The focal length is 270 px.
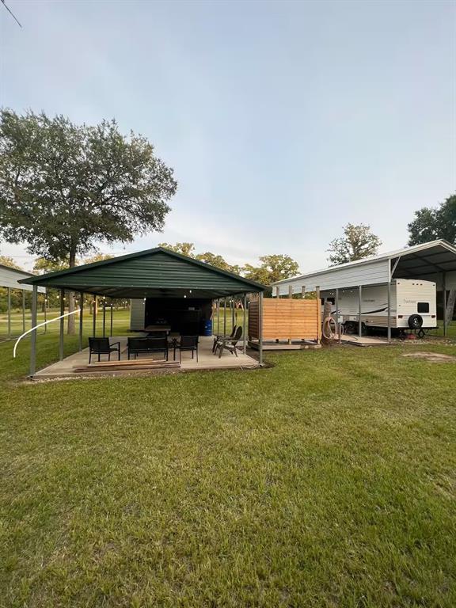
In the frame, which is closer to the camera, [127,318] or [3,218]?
[3,218]

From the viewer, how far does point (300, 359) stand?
28.9 feet

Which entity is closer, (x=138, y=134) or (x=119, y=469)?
(x=119, y=469)

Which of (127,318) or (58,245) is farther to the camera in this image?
(127,318)

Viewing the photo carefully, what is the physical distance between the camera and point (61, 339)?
8.26m

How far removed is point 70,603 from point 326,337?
11.4 meters

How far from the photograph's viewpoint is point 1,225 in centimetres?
1552

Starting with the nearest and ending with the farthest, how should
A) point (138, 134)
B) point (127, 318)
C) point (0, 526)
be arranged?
1. point (0, 526)
2. point (138, 134)
3. point (127, 318)

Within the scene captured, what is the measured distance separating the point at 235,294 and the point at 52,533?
9.62m

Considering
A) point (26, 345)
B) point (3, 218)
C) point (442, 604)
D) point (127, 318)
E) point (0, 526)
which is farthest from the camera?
point (127, 318)

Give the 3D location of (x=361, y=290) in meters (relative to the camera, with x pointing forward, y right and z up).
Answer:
(14.23, 7.04, 0.73)

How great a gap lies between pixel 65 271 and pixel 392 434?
24.0 ft

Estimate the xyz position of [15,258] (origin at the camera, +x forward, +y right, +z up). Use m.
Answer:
(48.91, -38.58, 8.26)

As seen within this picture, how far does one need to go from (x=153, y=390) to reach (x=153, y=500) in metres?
3.28

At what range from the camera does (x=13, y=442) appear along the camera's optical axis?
138 inches

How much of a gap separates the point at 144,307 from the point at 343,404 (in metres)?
14.9

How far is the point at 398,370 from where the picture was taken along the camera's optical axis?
727 centimetres

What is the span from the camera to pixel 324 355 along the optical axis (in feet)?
30.9

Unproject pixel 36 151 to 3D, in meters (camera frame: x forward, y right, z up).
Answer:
(15.36, -10.94, 8.69)

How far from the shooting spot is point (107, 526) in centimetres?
218

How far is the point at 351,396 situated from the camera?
17.5ft

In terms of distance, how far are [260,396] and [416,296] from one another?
441 inches

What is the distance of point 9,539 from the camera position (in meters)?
2.05
